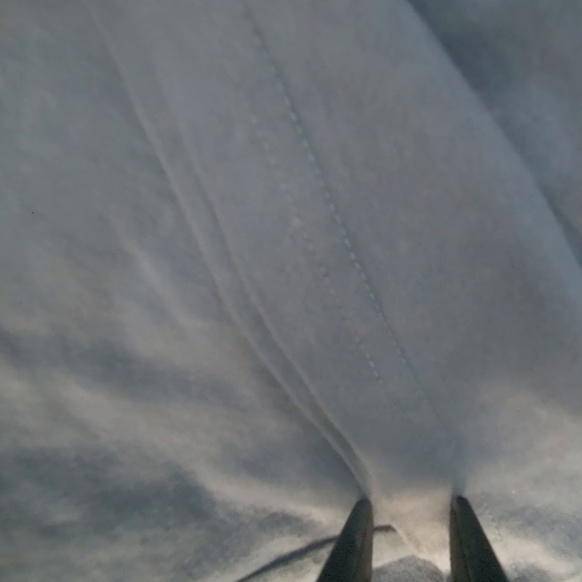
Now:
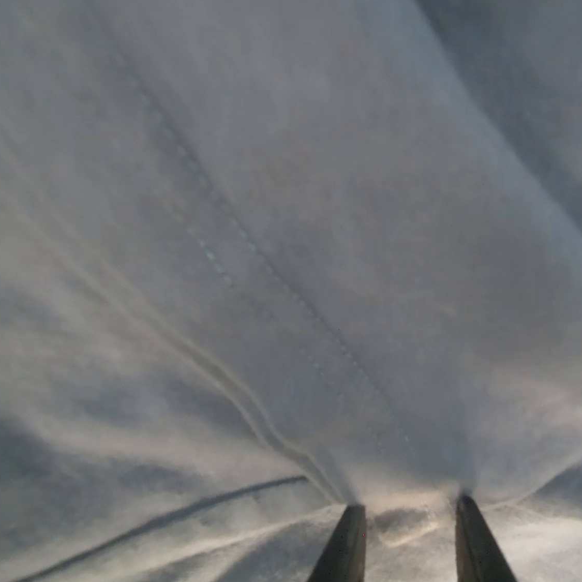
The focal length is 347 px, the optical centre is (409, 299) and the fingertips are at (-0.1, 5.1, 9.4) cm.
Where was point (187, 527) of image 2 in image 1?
[303, 565]
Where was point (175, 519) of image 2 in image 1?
[294, 557]
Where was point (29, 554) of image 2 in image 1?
out of view
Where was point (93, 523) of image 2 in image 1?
[239, 560]
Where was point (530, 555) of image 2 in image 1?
out of view
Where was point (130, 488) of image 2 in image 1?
[265, 531]
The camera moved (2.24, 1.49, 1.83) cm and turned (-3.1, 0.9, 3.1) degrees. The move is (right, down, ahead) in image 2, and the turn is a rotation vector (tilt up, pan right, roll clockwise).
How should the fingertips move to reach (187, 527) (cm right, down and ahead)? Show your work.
In image 1: (303, 565)
Lens distortion: small
Corrected for the turn = (303, 565) rotated by (3.1, -0.9, -3.1) degrees = (315, 543)
Shift in x = 315 - 187 = 128 px
Pixels from centre = 315 - 409 = -94 px
Depth = (focal length × move right - pixels from centre × move ahead) / shift = (347 × 2.24 - (-94) × 1.83) / 128 = (777.28 - (-172.02)) / 128 = 949.3 / 128 = 7.4 cm
Right of the camera ≈ -4.8 cm
Down from the camera ≈ 4.6 cm
From the fingertips = (right, down, depth) - fingertips = (-4.8, 4.6, 7.4) - (-0.1, 5.1, 9.4) = (-4.7, -0.5, -2.0) cm
Between the fingers? maybe
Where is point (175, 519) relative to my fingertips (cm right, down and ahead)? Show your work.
In image 1: (294, 557)
Lens distortion: small
Corrected for the turn = (294, 557) rotated by (3.1, -0.9, -3.1) degrees = (306, 536)
Shift in x = 306 - 175 = 131 px
Pixels from centre = 306 - 409 = -103 px
Depth = (focal length × move right - pixels from centre × move ahead) / shift = (347 × 2.24 - (-103) × 1.83) / 131 = (777.28 - (-188.49)) / 131 = 965.77 / 131 = 7.4 cm
Right of the camera ≈ -5.0 cm
Down from the camera ≈ 4.4 cm
From the fingertips = (right, down, depth) - fingertips = (-5.0, 4.4, 7.4) - (-0.1, 5.1, 9.4) = (-4.9, -0.7, -2.0) cm
Between the fingers? maybe
